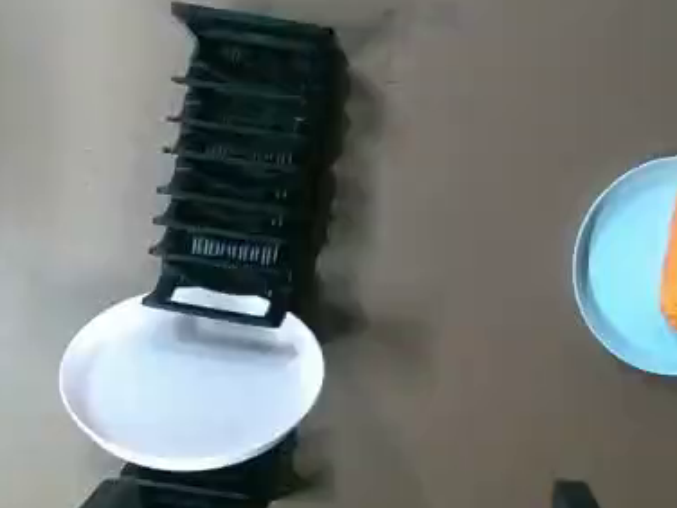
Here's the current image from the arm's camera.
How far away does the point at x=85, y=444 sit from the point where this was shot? 24.6 in
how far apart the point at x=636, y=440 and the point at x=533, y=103 12.0 in
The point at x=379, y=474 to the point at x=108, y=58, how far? 16.6 in
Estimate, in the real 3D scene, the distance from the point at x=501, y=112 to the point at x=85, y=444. 18.0 in
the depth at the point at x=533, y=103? 22.4 in
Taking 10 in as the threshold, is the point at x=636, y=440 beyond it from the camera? yes
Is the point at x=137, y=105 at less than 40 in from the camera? yes
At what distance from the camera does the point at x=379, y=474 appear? 24.0 in
